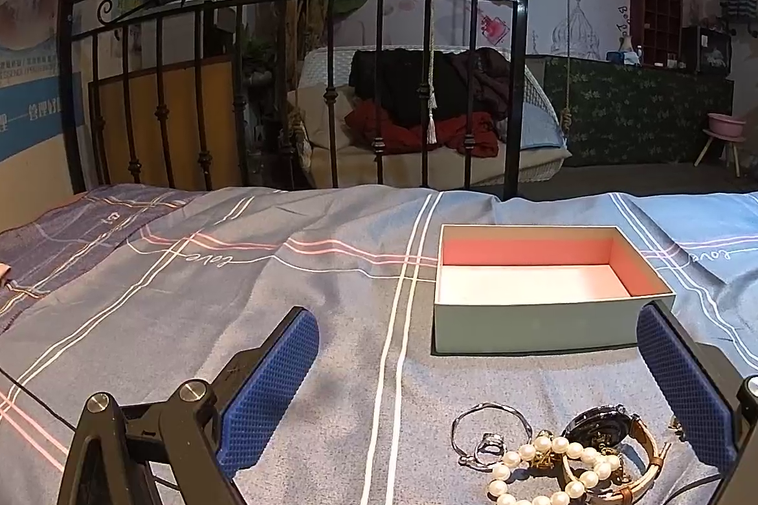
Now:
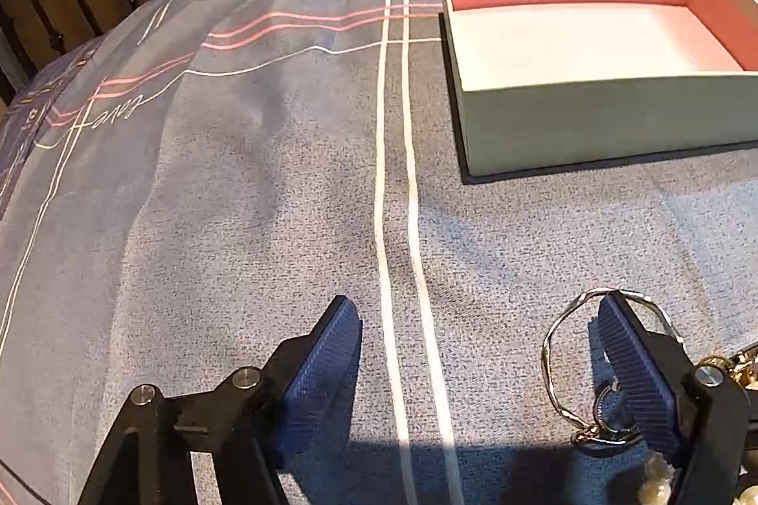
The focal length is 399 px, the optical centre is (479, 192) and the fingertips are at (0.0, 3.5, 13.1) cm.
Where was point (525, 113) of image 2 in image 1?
[464, 320]
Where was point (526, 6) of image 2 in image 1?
[492, 266]
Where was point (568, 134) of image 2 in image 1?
[488, 335]
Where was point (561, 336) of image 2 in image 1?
[464, 420]
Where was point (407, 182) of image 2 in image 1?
[401, 346]
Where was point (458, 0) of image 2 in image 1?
[448, 260]
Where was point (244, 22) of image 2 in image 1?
[313, 240]
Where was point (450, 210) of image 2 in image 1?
[420, 362]
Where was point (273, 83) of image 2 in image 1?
[332, 284]
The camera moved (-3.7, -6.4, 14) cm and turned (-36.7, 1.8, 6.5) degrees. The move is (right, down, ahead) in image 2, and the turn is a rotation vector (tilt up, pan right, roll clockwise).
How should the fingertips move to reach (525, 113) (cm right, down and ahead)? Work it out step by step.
Match in image 1: (464, 320)
Lens distortion: small
Corrected for the turn = (464, 320) rotated by (36.7, -1.8, -6.5) degrees = (451, 58)
Parallax in x = 451 − 525 = -74 px
Pixels from centre = 451 − 479 = -28 px
Depth = (focal length × move right − pixels from centre × move ahead) / parallax = (399 × (-3.7) − (-28) × 14) / (-74) = (-1476.3 − (-392)) / (-74) = -1084.3 / (-74) = 14.7 cm
Right of the camera = (x − centre x) × depth / focal length = (525 − 479) × 14.7 / 399 = 1.7 cm
Down from the camera = (y − centre y) × depth / focal length = (113 − 192) × 14.7 / 399 = -2.9 cm
Offset = (right, down, depth) − fingertips = (1.7, -2.9, 14.7) − (0.0, 3.5, 13.1) = (1.7, -6.4, 1.6) cm
Between the fingers? no
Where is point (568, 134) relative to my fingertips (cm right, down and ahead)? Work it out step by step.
Match in image 1: (488, 335)
Lens distortion: small
Corrected for the turn = (488, 335) rotated by (36.7, -1.8, -6.5) degrees = (476, 69)
Parallax in x = 476 − 568 = -92 px
Pixels from centre = 476 − 479 = -3 px
Depth = (focal length × move right − pixels from centre × move ahead) / parallax = (399 × (-3.7) − (-3) × 14) / (-92) = (-1476.3 − (-42)) / (-92) = -1434.3 / (-92) = 15.6 cm
Right of the camera = (x − centre x) × depth / focal length = (568 − 479) × 15.6 / 399 = 3.5 cm
Down from the camera = (y − centre y) × depth / focal length = (134 − 192) × 15.6 / 399 = -2.3 cm
Offset = (right, down, depth) − fingertips = (3.5, -2.3, 15.6) − (0.0, 3.5, 13.1) = (3.5, -5.8, 2.5) cm
Between the fingers? no
